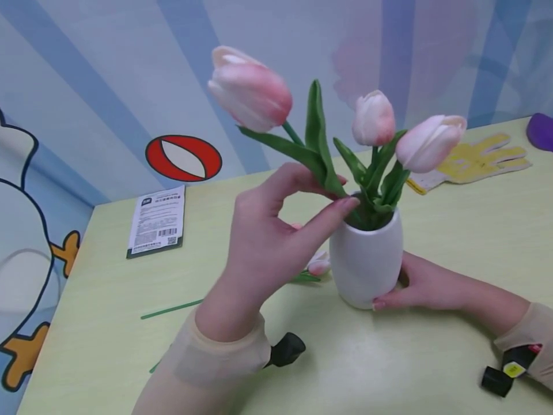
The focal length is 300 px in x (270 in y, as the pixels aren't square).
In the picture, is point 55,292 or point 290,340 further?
point 55,292

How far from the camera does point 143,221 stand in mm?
632

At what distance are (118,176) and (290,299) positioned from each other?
446 millimetres

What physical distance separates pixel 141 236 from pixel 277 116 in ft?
1.76

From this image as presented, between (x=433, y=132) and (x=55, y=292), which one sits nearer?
(x=433, y=132)

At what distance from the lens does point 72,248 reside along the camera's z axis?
0.62 meters

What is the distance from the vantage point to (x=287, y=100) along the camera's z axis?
6.12 inches

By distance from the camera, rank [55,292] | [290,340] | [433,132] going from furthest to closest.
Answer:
[55,292] → [290,340] → [433,132]

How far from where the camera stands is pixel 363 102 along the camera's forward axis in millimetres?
217

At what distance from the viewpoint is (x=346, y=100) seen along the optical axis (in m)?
0.52

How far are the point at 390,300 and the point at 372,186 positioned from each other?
0.18 m

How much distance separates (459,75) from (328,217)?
0.47 meters

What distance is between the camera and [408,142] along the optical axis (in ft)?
0.64

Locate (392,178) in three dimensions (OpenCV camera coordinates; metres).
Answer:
(0.099, -0.027, 0.246)

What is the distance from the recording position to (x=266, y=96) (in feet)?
0.48

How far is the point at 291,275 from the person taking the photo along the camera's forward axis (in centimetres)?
24.3

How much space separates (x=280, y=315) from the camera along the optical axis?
1.506 feet

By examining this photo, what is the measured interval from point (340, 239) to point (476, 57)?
0.47 m

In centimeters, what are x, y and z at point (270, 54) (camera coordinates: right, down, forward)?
(-0.8, -25.8, 45.9)

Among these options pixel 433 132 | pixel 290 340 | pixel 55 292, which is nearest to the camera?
pixel 433 132

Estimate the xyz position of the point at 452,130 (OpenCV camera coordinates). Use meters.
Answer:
(0.111, -0.054, 0.180)

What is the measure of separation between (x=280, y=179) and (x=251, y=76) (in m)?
0.10
